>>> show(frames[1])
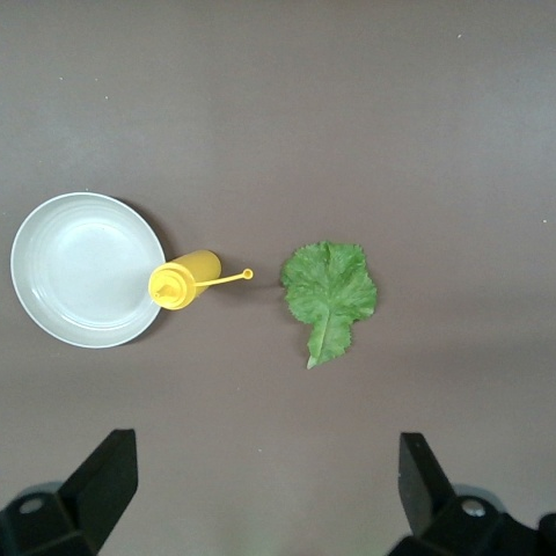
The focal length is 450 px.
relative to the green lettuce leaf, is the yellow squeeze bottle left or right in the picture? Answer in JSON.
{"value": "left"}
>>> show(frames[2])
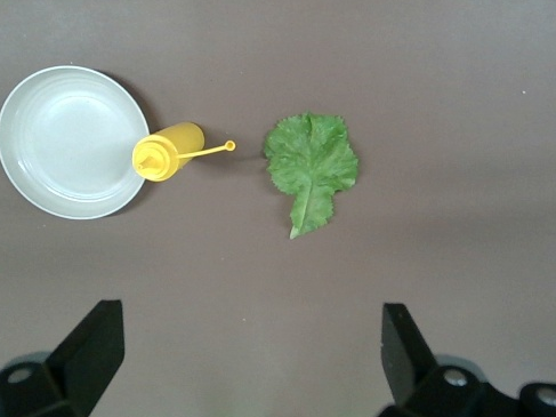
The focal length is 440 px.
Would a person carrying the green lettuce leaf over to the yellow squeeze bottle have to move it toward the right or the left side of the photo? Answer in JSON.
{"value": "left"}
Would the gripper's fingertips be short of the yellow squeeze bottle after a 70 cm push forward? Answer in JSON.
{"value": false}
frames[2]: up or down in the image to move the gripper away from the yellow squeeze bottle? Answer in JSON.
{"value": "down"}
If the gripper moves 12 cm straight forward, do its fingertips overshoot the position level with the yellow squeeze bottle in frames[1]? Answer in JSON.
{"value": false}
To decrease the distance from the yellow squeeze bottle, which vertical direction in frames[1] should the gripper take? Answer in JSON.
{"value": "up"}
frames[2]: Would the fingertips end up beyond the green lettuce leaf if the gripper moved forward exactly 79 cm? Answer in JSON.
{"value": true}
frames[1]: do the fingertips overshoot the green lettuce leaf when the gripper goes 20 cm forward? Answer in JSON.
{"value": false}
